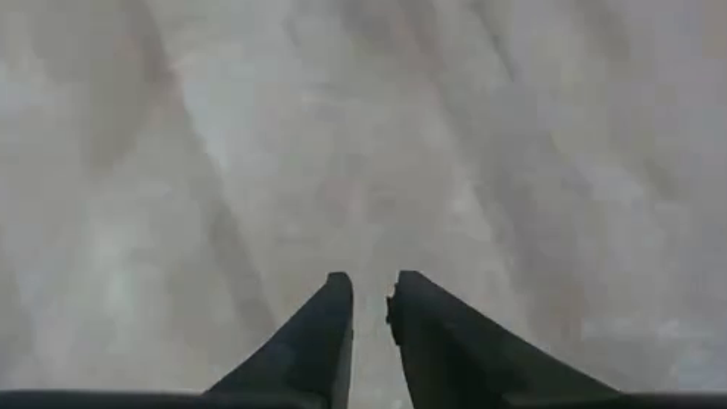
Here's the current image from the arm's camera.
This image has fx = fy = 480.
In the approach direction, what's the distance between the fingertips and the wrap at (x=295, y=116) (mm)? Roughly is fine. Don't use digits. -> Seventy-nine millimetres
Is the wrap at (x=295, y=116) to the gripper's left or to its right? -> Left
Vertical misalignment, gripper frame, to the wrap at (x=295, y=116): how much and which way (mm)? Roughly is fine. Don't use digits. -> Twenty-six millimetres up
